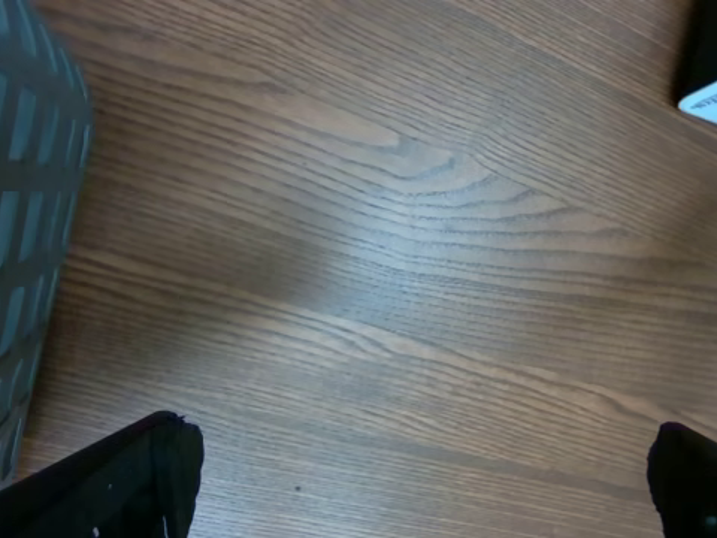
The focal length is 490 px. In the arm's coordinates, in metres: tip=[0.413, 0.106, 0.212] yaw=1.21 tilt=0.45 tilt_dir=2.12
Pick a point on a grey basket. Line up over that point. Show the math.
Grey basket: at (15, 96)
Where the gripper would land: (318, 287)
Offset right in the picture ~ -0.103 m
Offset up in the picture ~ 0.080 m
Picture right, in the arm's axes = (cos(yaw), sin(yaw)) = (cos(1.21), sin(1.21)) = (0.353, 0.936)
Picture up, in the arm's axes = (-sin(yaw), cos(yaw)) = (-0.936, 0.353)
Move = offset right * picture right + offset up * picture up = -0.103 * (0.353, 0.936) + 0.080 * (-0.936, 0.353) = (-0.111, -0.068) m
Goal = tip + move = (0.413, 0.106) + (-0.111, -0.068) = (0.302, 0.038) m
Length of the move = sqrt((-0.111)**2 + (-0.068)**2) = 0.130 m
Lined up before moving (within 0.02 m)? 0.130 >= 0.02, so no
